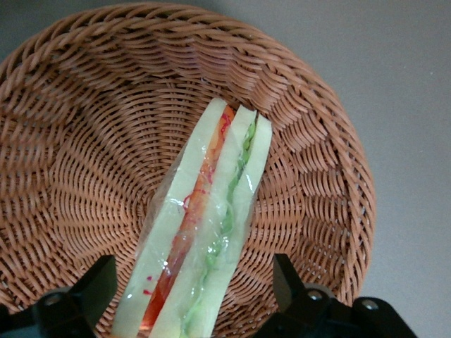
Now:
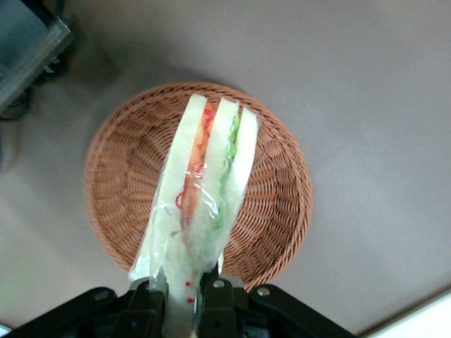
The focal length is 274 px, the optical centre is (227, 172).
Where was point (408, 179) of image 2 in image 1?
out of view
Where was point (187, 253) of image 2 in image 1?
moved
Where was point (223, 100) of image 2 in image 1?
moved
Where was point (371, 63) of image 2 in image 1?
out of view
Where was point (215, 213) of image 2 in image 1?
moved
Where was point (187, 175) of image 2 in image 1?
moved
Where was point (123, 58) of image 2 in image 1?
out of view
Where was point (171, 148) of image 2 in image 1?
moved
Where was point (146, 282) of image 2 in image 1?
on the gripper
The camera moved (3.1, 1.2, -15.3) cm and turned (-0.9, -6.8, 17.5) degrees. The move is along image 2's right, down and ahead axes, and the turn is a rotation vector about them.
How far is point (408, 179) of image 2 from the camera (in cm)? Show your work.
Match in image 1: out of view, so can't triangulate
Estimated depth ≈ 36.7 cm
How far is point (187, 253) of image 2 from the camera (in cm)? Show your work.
Match in image 1: it moved, so can't triangulate
Estimated depth ≈ 12.2 cm
